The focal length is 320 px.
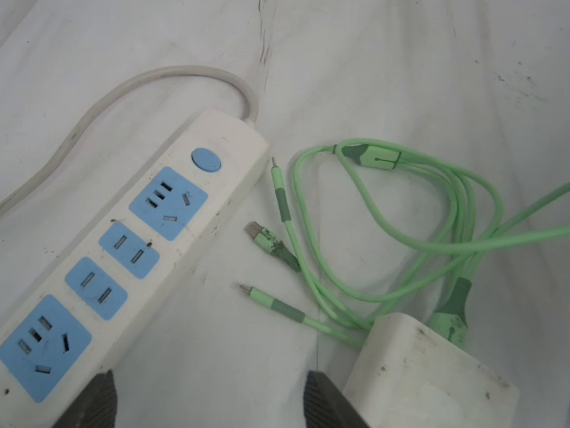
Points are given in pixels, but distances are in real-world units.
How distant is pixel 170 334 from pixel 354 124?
18.4 centimetres

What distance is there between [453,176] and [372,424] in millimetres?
150

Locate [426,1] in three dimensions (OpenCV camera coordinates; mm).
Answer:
(121, -178, 323)

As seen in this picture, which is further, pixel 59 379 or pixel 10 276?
pixel 10 276

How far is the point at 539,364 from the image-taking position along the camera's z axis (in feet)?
0.652

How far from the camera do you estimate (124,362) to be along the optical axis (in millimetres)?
158

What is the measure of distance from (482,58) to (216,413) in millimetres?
312

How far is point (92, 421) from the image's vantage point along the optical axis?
70 millimetres

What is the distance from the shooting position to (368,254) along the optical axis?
0.208 meters

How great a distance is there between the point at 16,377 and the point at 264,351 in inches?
4.74

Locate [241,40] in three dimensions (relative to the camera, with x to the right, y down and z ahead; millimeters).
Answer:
(-39, -139, 273)

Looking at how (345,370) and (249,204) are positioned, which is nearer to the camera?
(345,370)

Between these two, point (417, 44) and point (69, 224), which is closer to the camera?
point (69, 224)

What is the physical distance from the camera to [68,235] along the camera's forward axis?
0.178 meters

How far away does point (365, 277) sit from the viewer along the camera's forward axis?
201 mm

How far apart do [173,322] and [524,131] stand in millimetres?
268

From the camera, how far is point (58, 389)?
0.417ft

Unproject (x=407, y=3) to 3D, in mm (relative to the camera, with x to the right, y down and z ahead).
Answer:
(104, -177, 319)

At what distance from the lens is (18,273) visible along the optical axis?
0.536 feet

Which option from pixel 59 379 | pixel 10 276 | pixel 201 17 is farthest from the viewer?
pixel 201 17

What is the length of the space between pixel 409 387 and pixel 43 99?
0.288m

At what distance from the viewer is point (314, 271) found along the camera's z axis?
198mm

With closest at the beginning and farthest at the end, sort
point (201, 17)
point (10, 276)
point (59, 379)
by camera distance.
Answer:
point (59, 379), point (10, 276), point (201, 17)
